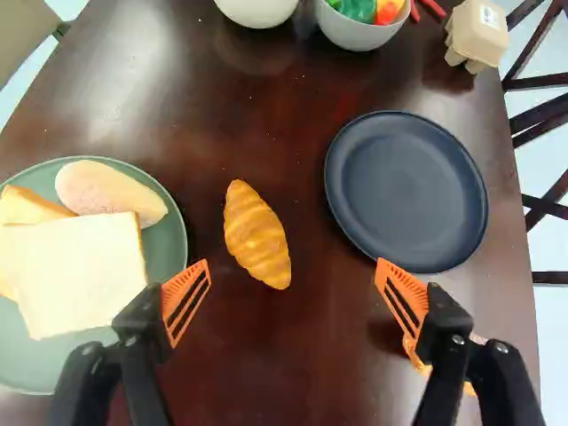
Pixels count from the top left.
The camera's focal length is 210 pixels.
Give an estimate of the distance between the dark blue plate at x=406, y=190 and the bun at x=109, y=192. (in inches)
14.7 in

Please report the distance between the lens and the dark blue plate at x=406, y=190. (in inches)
12.6 in

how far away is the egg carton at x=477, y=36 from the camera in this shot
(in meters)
0.359 m

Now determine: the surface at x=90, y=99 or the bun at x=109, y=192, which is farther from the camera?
The surface at x=90, y=99

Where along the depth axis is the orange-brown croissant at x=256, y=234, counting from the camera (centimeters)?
23.2 cm

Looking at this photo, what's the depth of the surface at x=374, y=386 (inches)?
9.8 in

